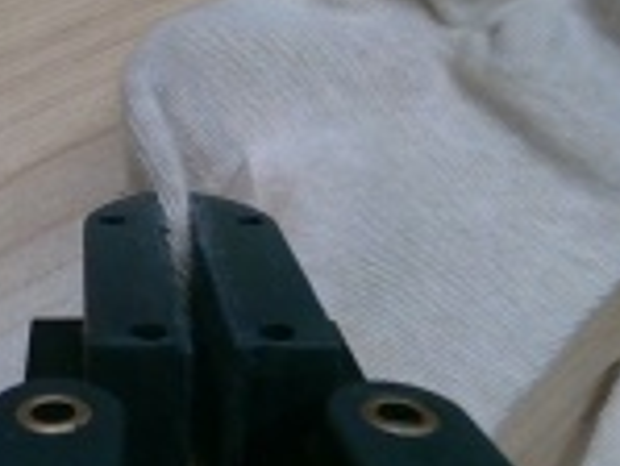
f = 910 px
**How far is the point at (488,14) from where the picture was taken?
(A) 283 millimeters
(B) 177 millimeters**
(B)

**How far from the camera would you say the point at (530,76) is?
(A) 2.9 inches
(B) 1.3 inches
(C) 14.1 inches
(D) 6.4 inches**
(D)

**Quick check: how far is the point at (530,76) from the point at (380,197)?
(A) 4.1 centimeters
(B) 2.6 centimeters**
(A)

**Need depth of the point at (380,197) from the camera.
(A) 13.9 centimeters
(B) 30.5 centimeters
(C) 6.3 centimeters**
(A)

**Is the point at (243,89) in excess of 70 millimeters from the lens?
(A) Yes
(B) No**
(A)

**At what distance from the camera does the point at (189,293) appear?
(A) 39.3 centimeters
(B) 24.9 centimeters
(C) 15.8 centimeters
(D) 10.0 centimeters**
(D)

